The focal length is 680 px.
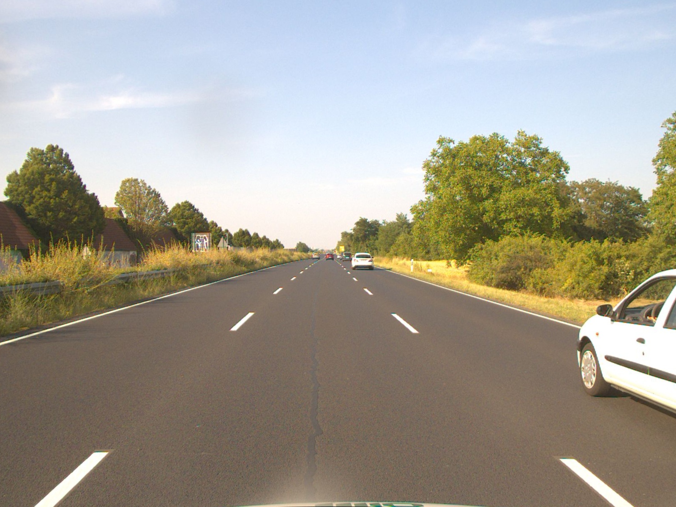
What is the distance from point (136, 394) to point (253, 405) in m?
1.41

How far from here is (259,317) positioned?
15.6m

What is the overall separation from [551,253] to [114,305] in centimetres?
2264

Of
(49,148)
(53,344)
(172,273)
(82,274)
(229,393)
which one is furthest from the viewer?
(49,148)

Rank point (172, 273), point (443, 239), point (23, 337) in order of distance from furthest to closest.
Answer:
1. point (443, 239)
2. point (172, 273)
3. point (23, 337)

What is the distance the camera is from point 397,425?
19.6 ft

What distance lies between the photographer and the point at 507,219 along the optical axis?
41.0 m

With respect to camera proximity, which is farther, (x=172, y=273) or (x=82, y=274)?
(x=172, y=273)

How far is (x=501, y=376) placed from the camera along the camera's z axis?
28.1 ft

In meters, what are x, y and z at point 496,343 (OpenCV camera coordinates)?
(2.64, 1.43, 11.44)

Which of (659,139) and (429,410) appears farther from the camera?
(659,139)

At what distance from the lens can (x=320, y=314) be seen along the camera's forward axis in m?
16.4

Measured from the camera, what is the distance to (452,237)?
40.7m

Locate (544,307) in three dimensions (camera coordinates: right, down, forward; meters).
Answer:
(5.55, 1.38, 18.41)

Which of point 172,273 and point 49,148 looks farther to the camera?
point 49,148

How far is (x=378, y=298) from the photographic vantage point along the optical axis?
22282 millimetres

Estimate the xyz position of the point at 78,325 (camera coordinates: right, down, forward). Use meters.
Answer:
(-5.34, 1.42, 14.02)

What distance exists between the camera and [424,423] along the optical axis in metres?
6.04

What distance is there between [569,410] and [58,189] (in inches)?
2469

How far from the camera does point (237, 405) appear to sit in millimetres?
6659

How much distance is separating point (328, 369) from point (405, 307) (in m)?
10.3

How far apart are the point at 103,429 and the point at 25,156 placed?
64.7m

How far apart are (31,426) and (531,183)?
127 ft
